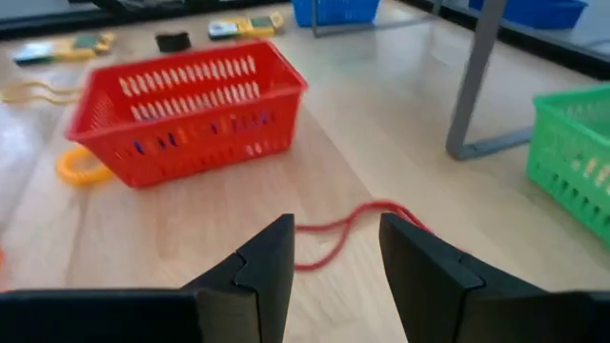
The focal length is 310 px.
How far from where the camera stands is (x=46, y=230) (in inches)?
7.95

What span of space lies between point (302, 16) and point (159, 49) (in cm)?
22.2

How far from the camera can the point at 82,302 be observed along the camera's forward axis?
1.36 inches

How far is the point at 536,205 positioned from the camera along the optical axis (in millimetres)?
200

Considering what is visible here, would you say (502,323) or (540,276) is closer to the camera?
(502,323)

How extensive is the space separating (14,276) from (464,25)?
57.9 cm

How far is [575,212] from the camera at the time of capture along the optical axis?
0.180 m

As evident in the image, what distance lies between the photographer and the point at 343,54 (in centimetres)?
40.4

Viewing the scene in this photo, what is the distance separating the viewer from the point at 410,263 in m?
0.080

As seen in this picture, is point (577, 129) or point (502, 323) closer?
point (502, 323)

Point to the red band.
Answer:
(349, 220)

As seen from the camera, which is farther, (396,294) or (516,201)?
(516,201)

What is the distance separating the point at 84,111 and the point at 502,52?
1.489 ft

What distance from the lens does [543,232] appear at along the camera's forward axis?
0.604ft

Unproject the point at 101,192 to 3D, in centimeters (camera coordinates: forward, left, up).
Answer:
(22.7, 15.2, -1.5)

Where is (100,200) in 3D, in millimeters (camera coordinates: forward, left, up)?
(221, 149, -20)

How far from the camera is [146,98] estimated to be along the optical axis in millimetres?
276

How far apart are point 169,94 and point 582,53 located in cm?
44.0
